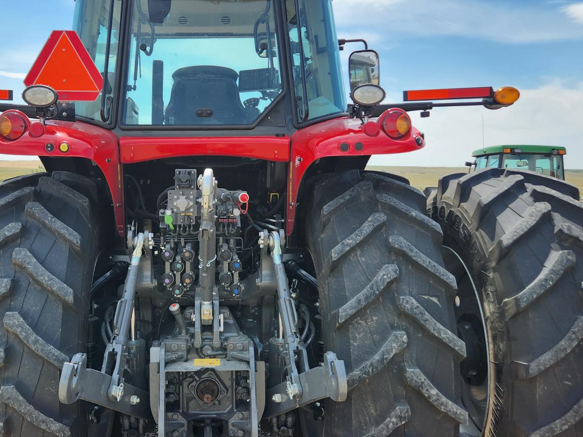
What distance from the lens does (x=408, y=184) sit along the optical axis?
2.64 meters

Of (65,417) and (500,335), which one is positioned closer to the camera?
(65,417)

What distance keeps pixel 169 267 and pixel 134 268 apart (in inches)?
8.7

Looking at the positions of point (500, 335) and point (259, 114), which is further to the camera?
point (259, 114)

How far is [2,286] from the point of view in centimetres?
199

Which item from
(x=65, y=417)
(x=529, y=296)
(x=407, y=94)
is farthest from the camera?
(x=407, y=94)

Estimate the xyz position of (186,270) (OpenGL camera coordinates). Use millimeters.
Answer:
(-464, -229, -2508)

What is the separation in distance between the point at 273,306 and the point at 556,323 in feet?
3.91

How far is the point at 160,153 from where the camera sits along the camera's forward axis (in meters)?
2.64

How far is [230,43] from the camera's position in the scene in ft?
10.0

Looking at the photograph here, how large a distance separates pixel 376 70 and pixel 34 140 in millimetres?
1652

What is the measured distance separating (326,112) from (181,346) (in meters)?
1.48

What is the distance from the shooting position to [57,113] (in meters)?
2.72

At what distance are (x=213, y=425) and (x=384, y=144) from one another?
1388 millimetres

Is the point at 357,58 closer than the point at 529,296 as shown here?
No

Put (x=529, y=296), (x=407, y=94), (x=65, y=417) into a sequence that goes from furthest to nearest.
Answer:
(x=407, y=94)
(x=529, y=296)
(x=65, y=417)

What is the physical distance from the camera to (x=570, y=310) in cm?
239

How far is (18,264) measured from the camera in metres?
2.04

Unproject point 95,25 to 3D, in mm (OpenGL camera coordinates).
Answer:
(-1040, 1029, -2988)

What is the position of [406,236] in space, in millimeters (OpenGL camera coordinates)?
(452, -71, -2395)

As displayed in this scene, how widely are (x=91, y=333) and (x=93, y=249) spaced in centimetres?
47

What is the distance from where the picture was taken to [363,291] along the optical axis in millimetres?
2228

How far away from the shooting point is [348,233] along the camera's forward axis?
2.42 m
